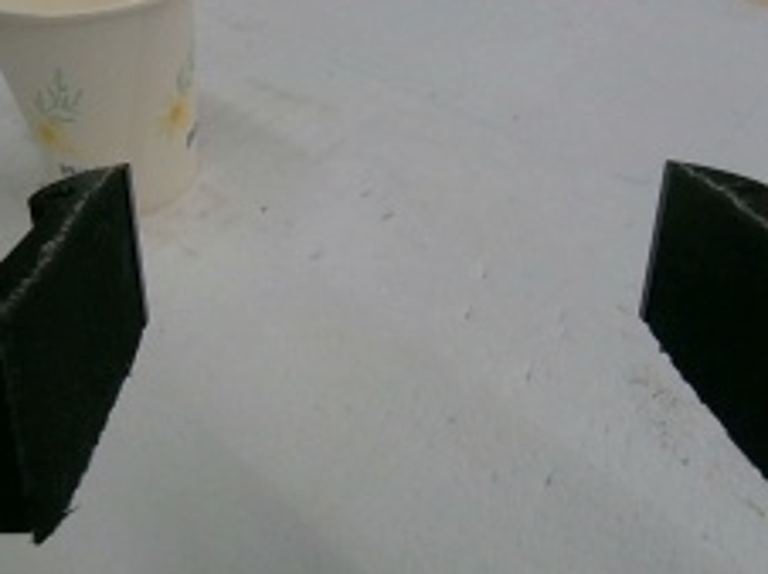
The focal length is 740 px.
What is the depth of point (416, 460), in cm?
19.0
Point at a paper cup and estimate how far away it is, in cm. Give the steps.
Position in the image: (100, 103)
Edge pixels: (1, 71), (192, 71)
Size in the image = 192 - 1 = 191 px
True size ≈ 5.9 cm
Depth = focal length · true size / size in the image = 740 · 5.9 / 191 = 22.9 cm
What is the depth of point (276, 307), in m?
0.23
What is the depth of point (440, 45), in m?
0.36
